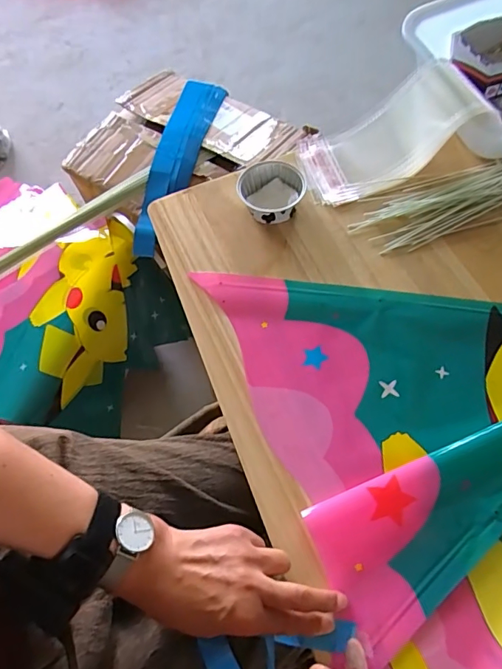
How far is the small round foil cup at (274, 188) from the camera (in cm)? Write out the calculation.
Opposite edges: (236, 189), (306, 189)
Real size ≈ 8.9 cm
Size in pixels = 306 - 236 = 70 px
Focal length ≈ 470 px
Distance = focal length × real size / size in pixels = 470 × 8.9 / 70 = 59.8 cm
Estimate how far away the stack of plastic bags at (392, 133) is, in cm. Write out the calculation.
Opposite edges: (313, 191), (471, 84)
Real size ≈ 23.7 cm
Size in pixels = √((471 - 313)² + (191 - 84)²) = 191 px
Distance = focal length × real size / size in pixels = 470 × 23.7 / 191 = 58.3 cm
